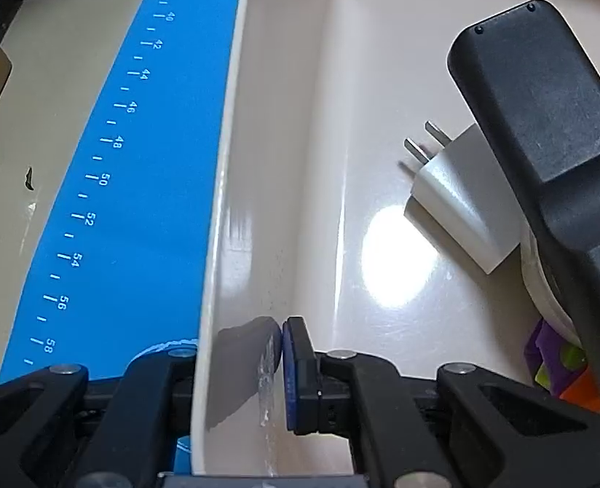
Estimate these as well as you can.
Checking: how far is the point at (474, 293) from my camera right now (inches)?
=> 8.1 inches.
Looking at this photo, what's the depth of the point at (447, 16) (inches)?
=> 9.9 inches.
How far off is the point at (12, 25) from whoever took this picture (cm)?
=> 88.9 centimetres.
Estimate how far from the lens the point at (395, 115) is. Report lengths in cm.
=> 23.5 centimetres.
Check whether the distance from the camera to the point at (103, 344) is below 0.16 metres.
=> No.
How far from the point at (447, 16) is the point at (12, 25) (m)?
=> 0.949 metres.
